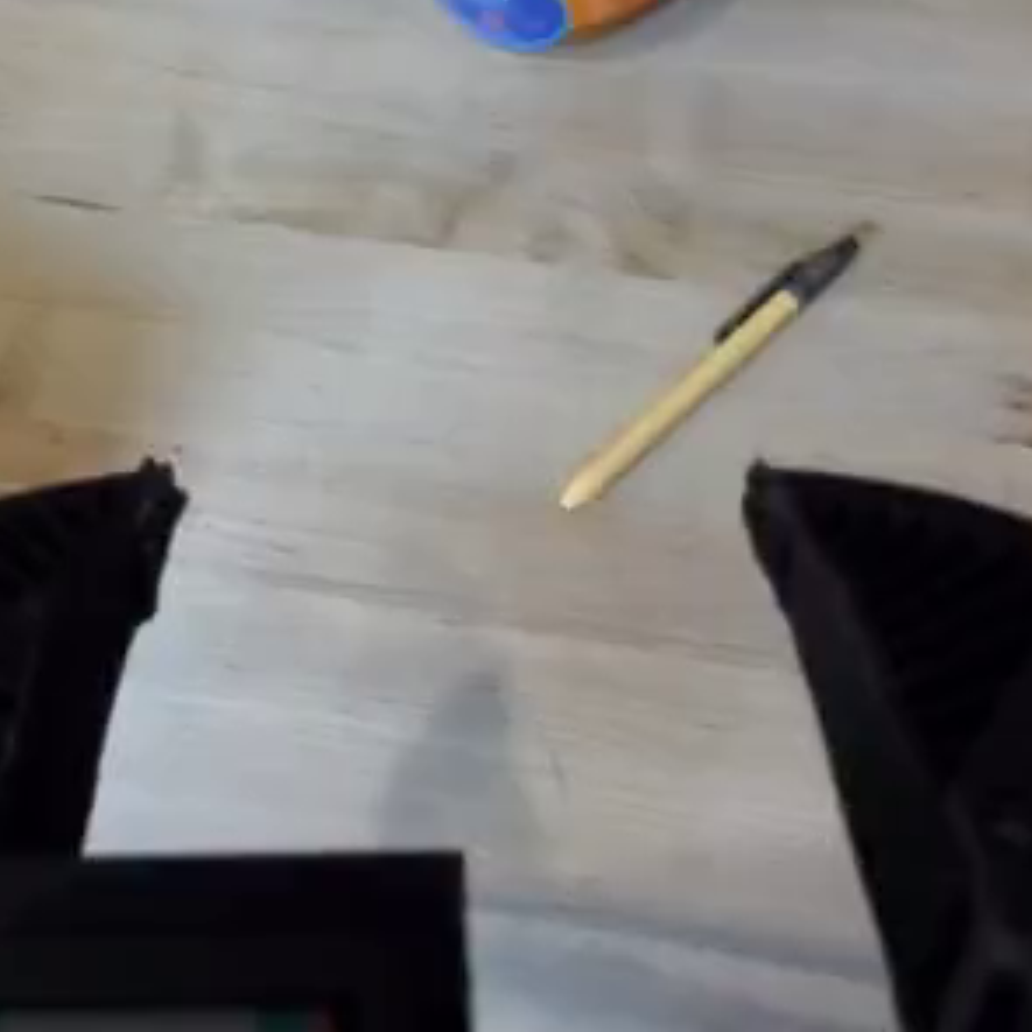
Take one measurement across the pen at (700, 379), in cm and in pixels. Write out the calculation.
Physical size ~ 14.8 cm
Endpoints: (569, 508), (854, 229)
Size in pixels = sqrt((854 - 569)**2 + (508 - 229)**2) = 399 px
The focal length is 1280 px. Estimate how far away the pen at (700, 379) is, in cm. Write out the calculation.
Distance = focal length * physical size / size in pixels = 1280 * 14.8 / 399 = 47.5 cm
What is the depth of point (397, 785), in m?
0.420
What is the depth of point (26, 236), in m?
0.505
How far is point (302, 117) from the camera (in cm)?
51.3
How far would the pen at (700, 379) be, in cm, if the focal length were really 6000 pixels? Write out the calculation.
Distance = focal length * physical size / size in pixels = 6000 * 14.8 / 399 = 222.6 cm
